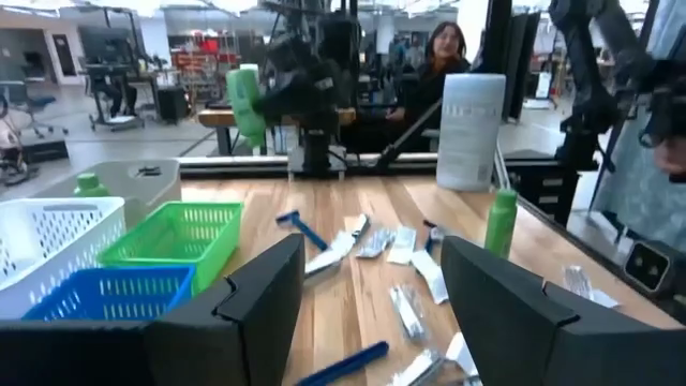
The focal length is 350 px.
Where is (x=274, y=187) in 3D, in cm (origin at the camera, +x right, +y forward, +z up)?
(-14.2, 70.4, 1.9)

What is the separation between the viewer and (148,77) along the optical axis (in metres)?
4.328

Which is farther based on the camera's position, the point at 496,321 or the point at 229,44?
the point at 229,44

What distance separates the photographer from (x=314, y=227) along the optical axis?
0.536 meters

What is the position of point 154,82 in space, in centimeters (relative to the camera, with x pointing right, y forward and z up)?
(-240.1, 435.2, 144.4)

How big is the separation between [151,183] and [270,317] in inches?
24.70

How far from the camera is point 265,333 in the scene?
0.069m

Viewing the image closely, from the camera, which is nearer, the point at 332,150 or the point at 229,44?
the point at 332,150

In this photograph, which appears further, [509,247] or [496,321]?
[509,247]

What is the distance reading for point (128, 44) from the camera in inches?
164.02

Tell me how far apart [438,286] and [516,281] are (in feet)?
1.068

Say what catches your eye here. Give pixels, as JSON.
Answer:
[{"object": "seated person", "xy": [434, 70]}]

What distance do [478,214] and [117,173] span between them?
61.9 centimetres

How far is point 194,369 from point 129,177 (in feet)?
2.203

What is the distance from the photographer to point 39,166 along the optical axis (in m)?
3.484

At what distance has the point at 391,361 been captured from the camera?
29.8 cm

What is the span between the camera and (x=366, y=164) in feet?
2.495

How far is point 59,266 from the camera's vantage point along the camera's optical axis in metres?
0.308
